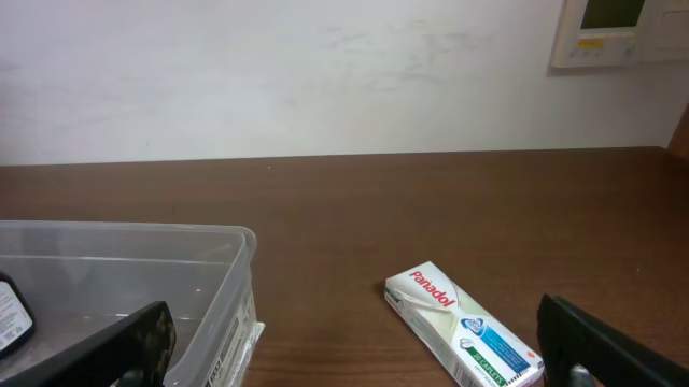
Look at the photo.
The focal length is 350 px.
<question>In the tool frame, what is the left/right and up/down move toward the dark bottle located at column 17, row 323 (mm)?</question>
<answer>Left 267 millimeters, down 145 millimeters</answer>
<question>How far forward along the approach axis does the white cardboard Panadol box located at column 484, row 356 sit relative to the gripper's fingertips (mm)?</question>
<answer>About 98 millimeters</answer>
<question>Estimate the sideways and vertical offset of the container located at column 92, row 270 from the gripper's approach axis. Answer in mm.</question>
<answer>Left 210 millimeters, down 109 millimeters</answer>
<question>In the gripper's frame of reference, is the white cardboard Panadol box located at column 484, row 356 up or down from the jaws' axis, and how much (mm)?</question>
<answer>Down 129 millimeters</answer>
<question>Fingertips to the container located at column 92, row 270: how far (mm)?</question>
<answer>About 288 millimeters</answer>
